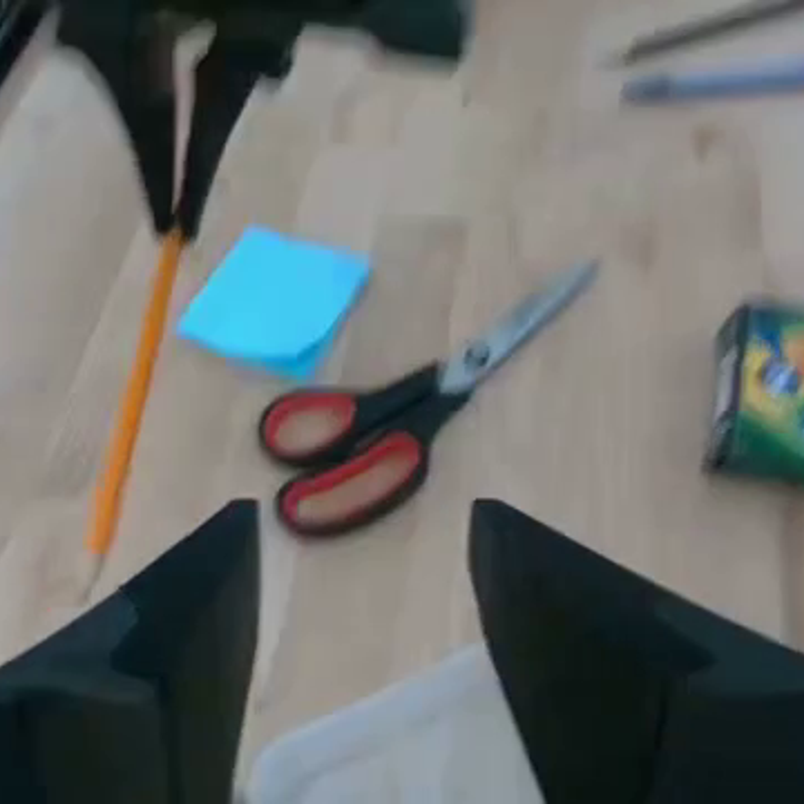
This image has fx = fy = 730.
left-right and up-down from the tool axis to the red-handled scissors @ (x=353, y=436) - right: 1.2 cm; down: 6.7 cm
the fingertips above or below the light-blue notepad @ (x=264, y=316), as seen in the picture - below
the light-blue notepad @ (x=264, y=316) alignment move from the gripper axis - left: 3.0 cm; down: 2.6 cm
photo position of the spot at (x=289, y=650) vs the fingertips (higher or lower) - lower
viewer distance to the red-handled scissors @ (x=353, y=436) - 32.5 cm
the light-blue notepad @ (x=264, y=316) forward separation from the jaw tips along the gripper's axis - 26.4 cm
